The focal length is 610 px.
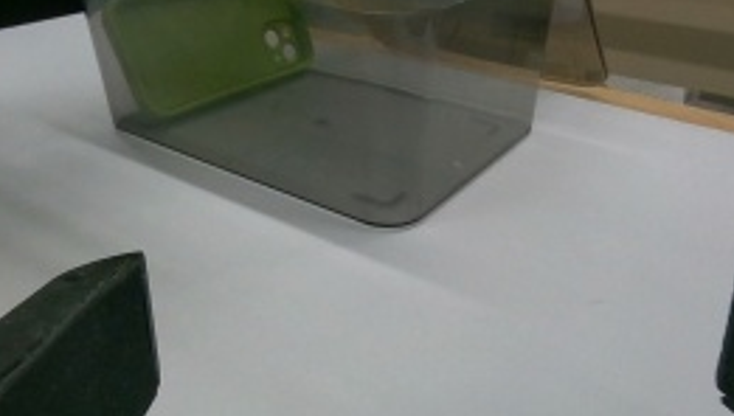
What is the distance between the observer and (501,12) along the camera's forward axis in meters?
0.293

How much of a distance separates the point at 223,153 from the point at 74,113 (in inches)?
5.76

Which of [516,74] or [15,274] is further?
[516,74]

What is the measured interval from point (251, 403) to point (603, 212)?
0.642 ft

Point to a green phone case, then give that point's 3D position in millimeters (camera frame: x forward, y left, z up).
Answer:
[201, 35], at (300, 79, 83)

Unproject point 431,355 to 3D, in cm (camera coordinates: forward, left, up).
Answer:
(21.4, -2.3, -5.2)

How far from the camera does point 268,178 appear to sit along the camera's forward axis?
31.7cm

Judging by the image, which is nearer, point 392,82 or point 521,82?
point 392,82

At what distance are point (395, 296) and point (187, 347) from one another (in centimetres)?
8.1

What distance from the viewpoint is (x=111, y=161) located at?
34.9 cm

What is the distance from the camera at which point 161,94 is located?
1.118ft

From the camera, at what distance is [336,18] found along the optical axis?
9.73 inches

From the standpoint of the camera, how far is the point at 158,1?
30.9 centimetres

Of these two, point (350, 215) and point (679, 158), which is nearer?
point (350, 215)

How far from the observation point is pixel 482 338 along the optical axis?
222mm

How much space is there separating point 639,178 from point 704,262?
0.079m

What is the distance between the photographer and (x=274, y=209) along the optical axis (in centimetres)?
30.4

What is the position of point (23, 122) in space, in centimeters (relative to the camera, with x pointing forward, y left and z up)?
(39.9, 21.9, 5.5)
